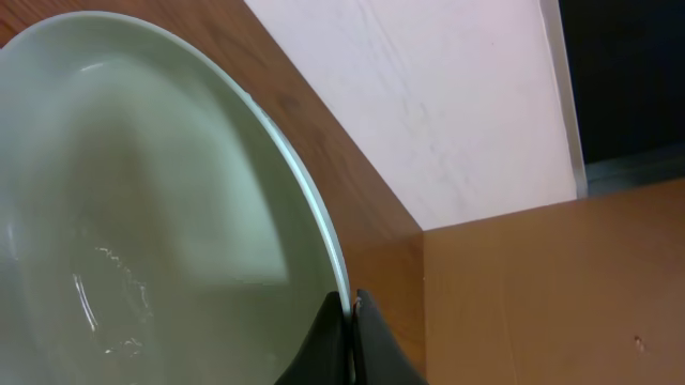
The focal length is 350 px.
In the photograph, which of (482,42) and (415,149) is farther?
(415,149)

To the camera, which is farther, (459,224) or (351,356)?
(459,224)

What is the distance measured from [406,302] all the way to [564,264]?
1.063ft

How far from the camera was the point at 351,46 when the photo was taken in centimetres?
54.3

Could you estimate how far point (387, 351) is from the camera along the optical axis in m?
0.06

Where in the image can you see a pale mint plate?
[161,214]

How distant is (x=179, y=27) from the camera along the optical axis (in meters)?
0.39

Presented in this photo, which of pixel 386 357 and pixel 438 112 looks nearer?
pixel 386 357

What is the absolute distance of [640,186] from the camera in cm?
69.5

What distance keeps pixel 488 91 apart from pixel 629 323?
1.503 feet

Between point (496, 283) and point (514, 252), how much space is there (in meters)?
0.08

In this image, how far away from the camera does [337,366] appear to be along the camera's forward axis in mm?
62

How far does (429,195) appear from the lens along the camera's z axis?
818 millimetres

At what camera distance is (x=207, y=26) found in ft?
1.39

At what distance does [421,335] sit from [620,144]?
559 millimetres

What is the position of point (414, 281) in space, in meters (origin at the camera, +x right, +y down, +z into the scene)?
(0.172, 0.207, 0.792)

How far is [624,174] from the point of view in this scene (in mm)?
721

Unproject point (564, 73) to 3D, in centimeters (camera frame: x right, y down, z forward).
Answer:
(35.6, -18.6, 54.3)
